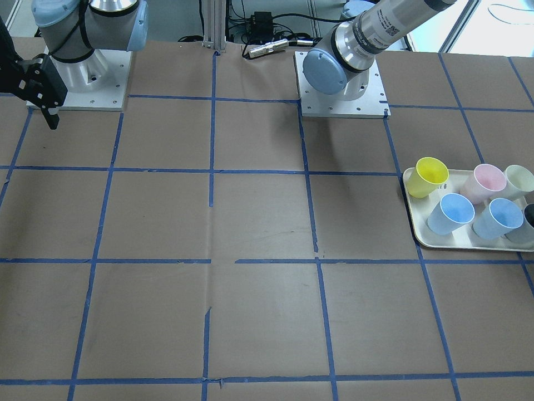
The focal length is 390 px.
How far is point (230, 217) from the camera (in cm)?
90.4
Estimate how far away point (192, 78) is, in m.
1.129
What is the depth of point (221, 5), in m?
1.081
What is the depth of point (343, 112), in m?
1.080
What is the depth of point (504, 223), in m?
0.877
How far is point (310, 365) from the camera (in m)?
0.753
